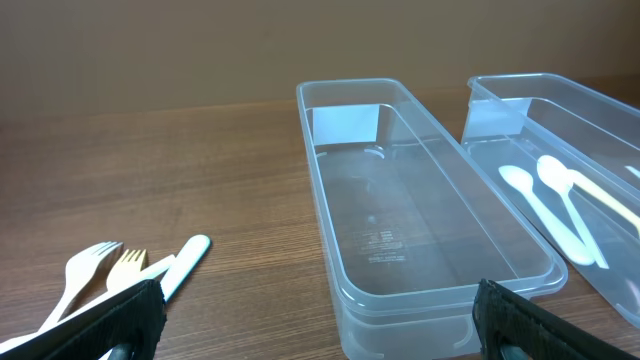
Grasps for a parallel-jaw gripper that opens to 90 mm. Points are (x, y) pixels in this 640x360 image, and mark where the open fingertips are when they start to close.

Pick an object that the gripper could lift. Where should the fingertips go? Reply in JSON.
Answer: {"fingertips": [[46, 277], [117, 283]]}

